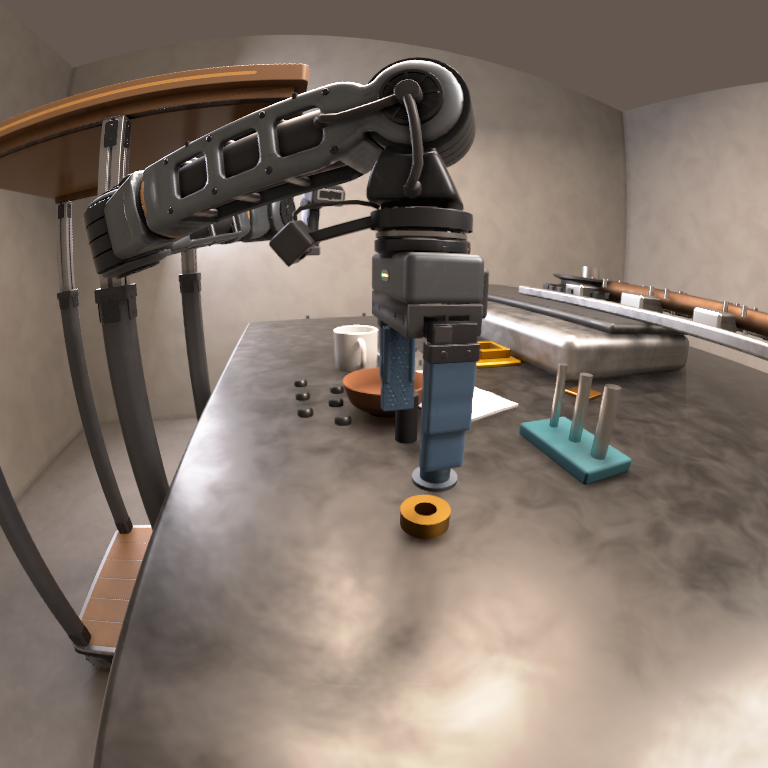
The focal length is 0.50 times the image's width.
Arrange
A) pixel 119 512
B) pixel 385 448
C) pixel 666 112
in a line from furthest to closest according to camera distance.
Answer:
1. pixel 666 112
2. pixel 119 512
3. pixel 385 448

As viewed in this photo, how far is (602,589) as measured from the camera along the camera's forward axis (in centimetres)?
23.1

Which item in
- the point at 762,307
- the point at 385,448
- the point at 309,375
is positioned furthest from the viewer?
the point at 762,307

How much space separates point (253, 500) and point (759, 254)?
3.151 meters

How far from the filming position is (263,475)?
0.396 meters

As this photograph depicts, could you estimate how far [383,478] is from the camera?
15.66 inches

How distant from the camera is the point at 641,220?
8.702ft

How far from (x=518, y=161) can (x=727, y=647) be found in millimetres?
3041

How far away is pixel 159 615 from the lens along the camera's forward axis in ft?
0.671

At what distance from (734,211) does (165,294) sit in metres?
3.989

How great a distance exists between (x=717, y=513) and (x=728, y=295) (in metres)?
2.834

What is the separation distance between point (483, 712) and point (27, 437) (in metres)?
2.453

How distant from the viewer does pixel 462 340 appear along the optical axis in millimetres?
213

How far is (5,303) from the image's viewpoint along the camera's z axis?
1.302 metres

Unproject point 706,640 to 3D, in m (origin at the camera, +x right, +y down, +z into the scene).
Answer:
(0.227, 0.181, 0.158)

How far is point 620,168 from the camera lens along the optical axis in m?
2.647

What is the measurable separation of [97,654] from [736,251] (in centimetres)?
386.6

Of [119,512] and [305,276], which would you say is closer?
[119,512]

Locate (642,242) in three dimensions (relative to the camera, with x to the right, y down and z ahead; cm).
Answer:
(227.9, -124.7, 269.8)

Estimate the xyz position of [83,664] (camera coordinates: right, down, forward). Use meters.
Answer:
(-0.887, 0.828, 0.665)

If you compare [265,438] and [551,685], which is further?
[265,438]

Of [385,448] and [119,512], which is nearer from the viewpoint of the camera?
[385,448]

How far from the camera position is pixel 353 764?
0.410ft
